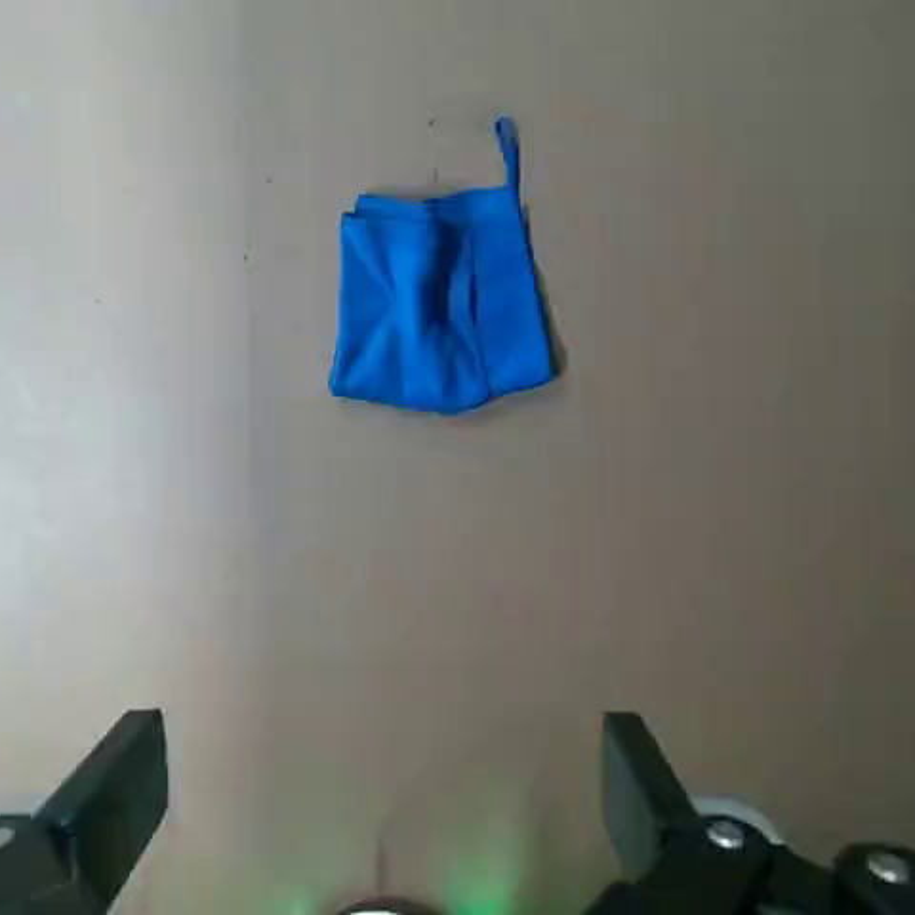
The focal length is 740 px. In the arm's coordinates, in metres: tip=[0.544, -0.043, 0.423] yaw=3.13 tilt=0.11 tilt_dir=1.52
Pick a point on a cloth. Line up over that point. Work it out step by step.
Cloth: pixel (441, 319)
Spot straight below the gripper: (422, 410)
Gap right in the image ≈ 0.014 m
Gap up in the image ≈ 0.066 m
Image right, in the arm's axes = (cos(yaw), sin(yaw)) = (cos(3.13), sin(3.13)) = (-1.000, 0.012)
Image up, in the arm's axes = (-sin(yaw), cos(yaw)) = (-0.012, -1.000)
Move = gap right × image right + gap up × image up = 0.014 × (-1.000, 0.012) + 0.066 × (-0.012, -1.000) = (-0.015, -0.066) m
Target = tip + move = (0.544, -0.043) + (-0.015, -0.066) = (0.529, -0.109) m
Length of the move = √((-0.015)² + (-0.066)²) = 0.068 m
Already lined up (within 0.02 m)? 0.068 ≥ 0.02, so no
